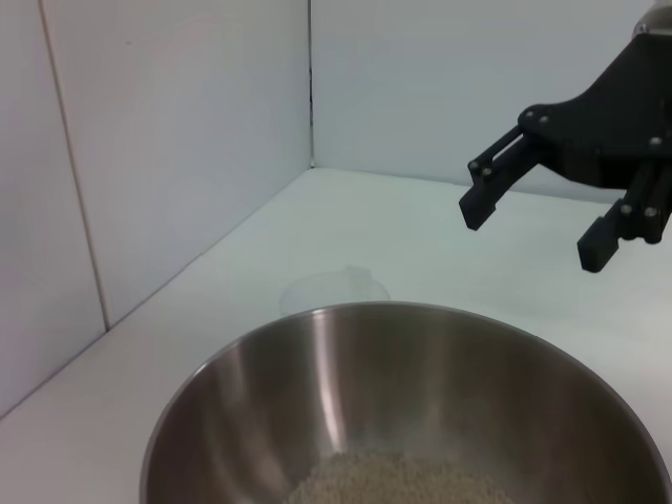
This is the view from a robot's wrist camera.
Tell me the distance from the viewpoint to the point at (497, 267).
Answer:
59.6 cm
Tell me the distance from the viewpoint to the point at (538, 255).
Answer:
61.5 cm
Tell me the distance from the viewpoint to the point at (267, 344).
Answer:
36.6 cm
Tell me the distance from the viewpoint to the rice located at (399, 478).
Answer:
37.6 cm
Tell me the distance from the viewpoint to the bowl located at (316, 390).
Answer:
38.6 cm
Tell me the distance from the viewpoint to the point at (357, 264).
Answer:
60.6 cm
